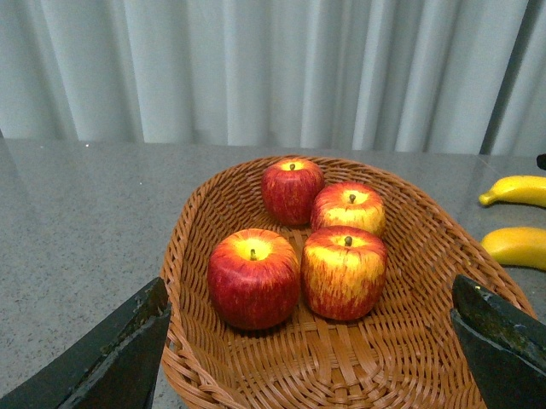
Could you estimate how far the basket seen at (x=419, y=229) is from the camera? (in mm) 321
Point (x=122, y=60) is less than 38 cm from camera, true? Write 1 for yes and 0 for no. 0
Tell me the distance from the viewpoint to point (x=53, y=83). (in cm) 66.4
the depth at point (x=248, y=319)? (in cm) 23.2
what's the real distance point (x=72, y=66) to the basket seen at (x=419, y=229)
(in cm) 63.0
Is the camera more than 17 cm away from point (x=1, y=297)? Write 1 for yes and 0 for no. 1
